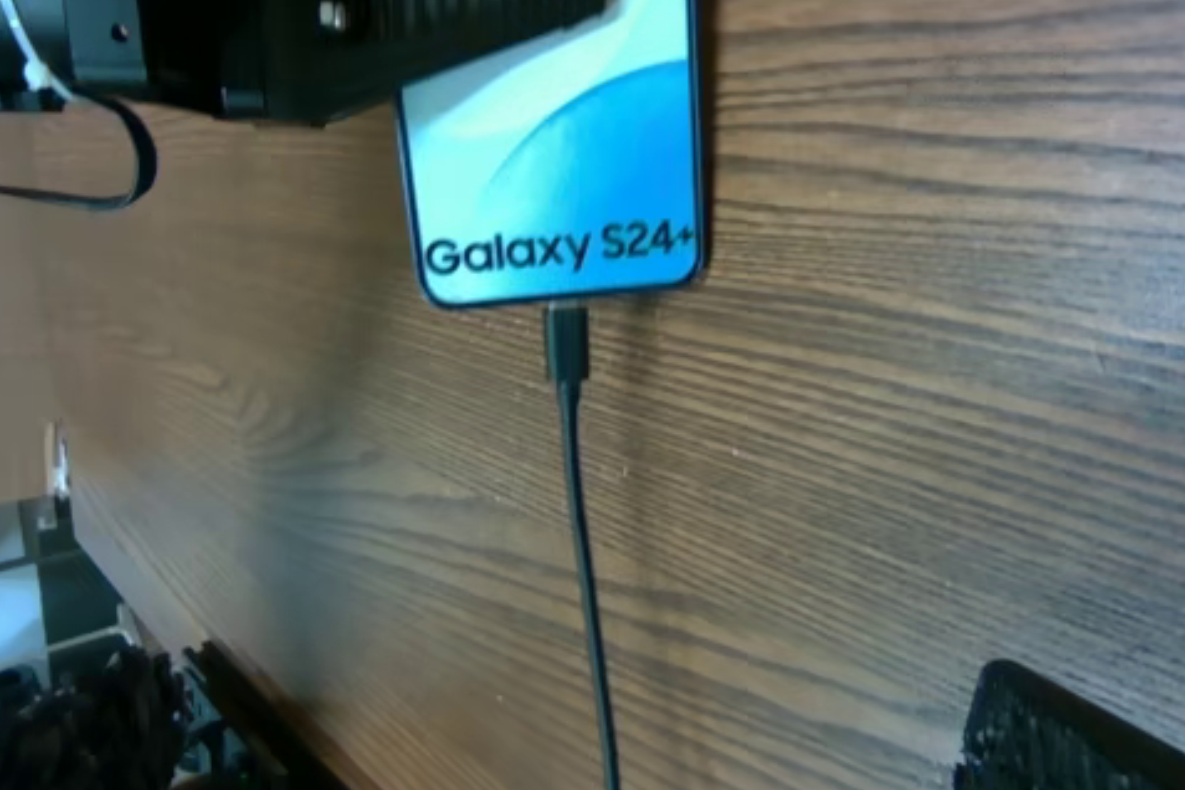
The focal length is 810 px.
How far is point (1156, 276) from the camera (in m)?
0.147
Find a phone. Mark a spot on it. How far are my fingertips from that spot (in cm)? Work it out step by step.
Where the fingertips would meet: at (578, 699), depth ≈ 9.5 cm
Phone: at (552, 150), depth ≈ 20.7 cm
Ahead = object depth - fingertip depth = 20.7 - 9.5 = 11.2 cm
Right of the fingertips ≈ -0.7 cm
Down from the fingertips ≈ -10.0 cm
Total distance = √(ahead² + right² + down²) = √(11.2² + (-0.7)² + (-10.0)²) = 15.0 cm
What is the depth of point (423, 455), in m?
0.337
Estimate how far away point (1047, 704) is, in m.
0.080
